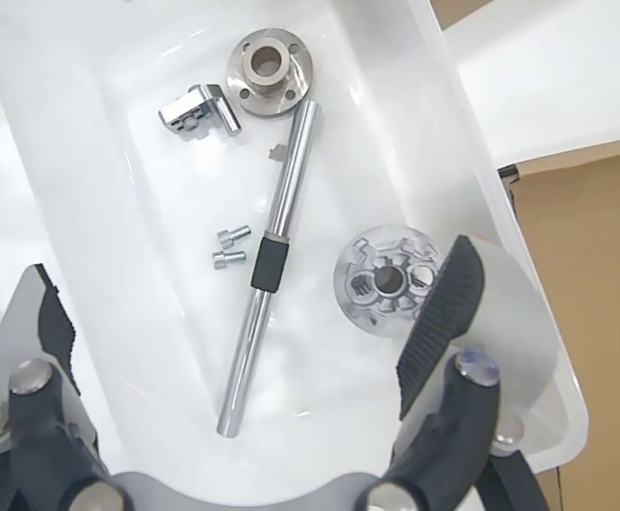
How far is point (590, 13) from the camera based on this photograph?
9.71 inches

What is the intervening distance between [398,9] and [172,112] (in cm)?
15.2

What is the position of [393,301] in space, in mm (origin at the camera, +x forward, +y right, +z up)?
(212, 42, -25)

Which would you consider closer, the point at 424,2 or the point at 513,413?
the point at 513,413

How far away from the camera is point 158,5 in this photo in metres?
0.221

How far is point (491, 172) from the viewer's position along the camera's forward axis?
18.2cm

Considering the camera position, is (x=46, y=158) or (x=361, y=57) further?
(x=361, y=57)

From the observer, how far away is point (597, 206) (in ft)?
0.848

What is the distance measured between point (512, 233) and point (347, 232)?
0.104 m

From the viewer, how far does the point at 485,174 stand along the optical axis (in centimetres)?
18.2

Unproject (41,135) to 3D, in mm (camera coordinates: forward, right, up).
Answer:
(191, -144, 63)

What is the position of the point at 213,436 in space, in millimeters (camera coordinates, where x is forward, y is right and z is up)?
(280, -68, -127)

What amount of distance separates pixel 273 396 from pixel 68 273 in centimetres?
15.8

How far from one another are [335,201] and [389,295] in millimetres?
80

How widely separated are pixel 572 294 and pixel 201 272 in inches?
9.45

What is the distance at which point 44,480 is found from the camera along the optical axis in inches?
2.46

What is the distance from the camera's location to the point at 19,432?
68mm

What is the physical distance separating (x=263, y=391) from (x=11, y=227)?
0.722 ft

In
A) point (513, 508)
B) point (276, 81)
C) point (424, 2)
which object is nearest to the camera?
point (513, 508)

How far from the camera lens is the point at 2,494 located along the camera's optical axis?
0.237 feet

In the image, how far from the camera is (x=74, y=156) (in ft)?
0.720

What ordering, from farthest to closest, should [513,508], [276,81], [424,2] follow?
[276,81], [424,2], [513,508]
